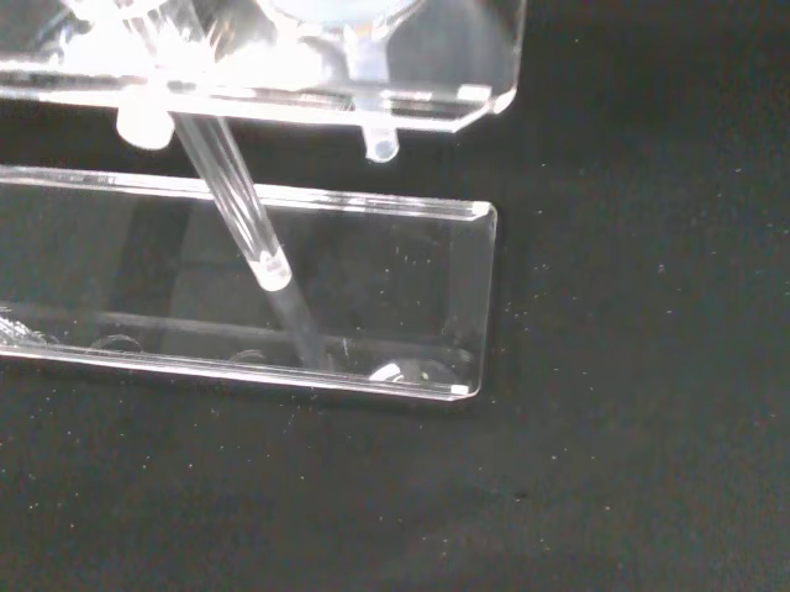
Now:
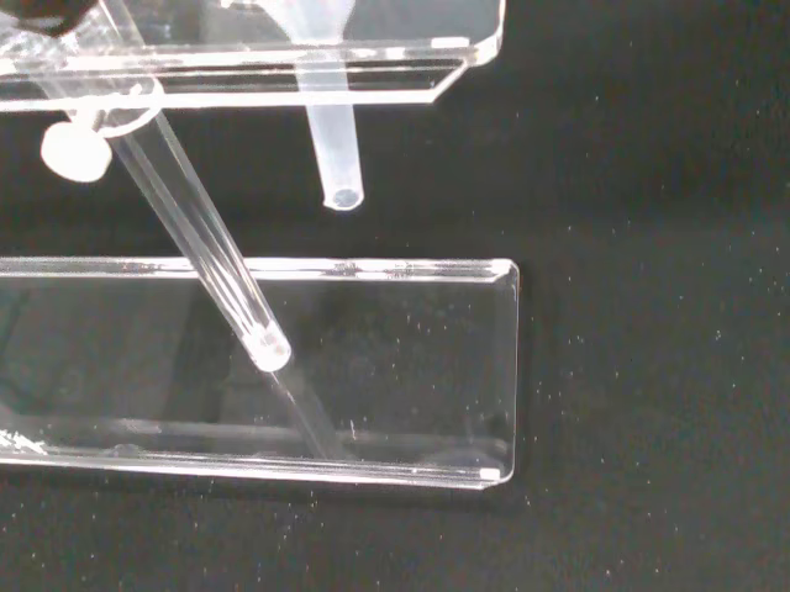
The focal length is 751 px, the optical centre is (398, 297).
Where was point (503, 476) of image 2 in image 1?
[470, 392]
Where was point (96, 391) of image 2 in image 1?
[114, 298]
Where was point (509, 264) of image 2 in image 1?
[488, 206]
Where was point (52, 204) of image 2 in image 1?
[59, 114]
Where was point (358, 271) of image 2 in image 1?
[353, 204]
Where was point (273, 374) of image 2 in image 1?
[275, 293]
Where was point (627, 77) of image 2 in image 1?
[607, 29]
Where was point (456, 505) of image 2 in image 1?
[430, 412]
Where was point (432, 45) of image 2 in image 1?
[460, 93]
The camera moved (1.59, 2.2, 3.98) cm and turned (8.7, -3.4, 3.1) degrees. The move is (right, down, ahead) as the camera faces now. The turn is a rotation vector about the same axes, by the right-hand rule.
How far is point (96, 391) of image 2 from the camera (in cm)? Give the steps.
Match in image 1: (114, 298)
Lens distortion: small
With the camera's turn undone = (114, 298) rotated by (-8.7, 3.4, -3.1) degrees = (164, 426)
Shift in x = 164 - 96 = 68 px
Pixels from centre = 164 - 398 = -234 px
Depth = (focal length * move right - pixels from centre * move ahead) / shift = (751 * 1.59 - (-234) * 3.98) / 68 = (1194.09 - (-931.32)) / 68 = 2125.41 / 68 = 31.3 cm
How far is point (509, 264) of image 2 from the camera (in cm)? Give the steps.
Match in image 1: (488, 206)
Lens distortion: small
With the camera's turn undone = (488, 206) rotated by (-8.7, 3.4, -3.1) degrees = (531, 314)
Shift in y = 314 - 264 = 50 px
Pixels from centre = 314 - 297 = 17 px
Depth = (focal length * move down - pixels from centre * move ahead) / shift = (751 * 2.2 - 17 * 3.98) / 50 = (1652.2 - 67.66) / 50 = 1584.54 / 50 = 31.7 cm
